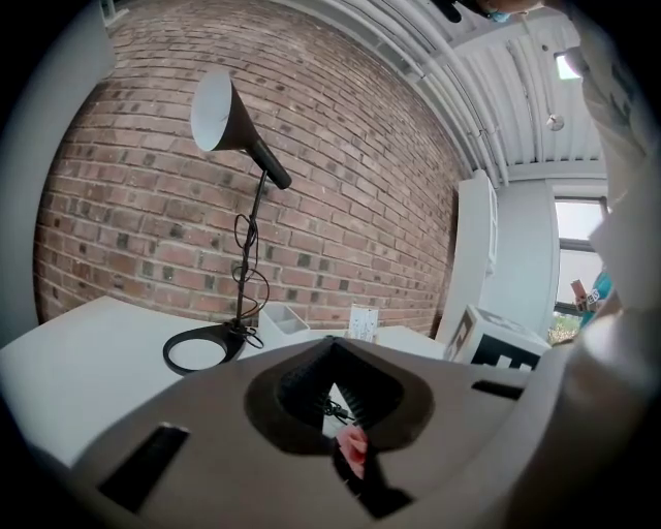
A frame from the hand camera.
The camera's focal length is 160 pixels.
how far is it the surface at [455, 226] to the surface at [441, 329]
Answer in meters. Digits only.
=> 0.92
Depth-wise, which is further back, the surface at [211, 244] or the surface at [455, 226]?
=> surface at [455, 226]
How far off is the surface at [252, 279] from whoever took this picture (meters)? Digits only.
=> 0.42
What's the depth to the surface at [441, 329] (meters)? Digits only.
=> 0.97
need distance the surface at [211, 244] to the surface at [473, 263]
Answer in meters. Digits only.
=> 1.43
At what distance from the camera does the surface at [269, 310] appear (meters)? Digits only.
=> 0.41
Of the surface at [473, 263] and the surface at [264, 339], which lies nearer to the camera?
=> surface at [264, 339]
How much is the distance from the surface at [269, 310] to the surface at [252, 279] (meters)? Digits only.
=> 0.10
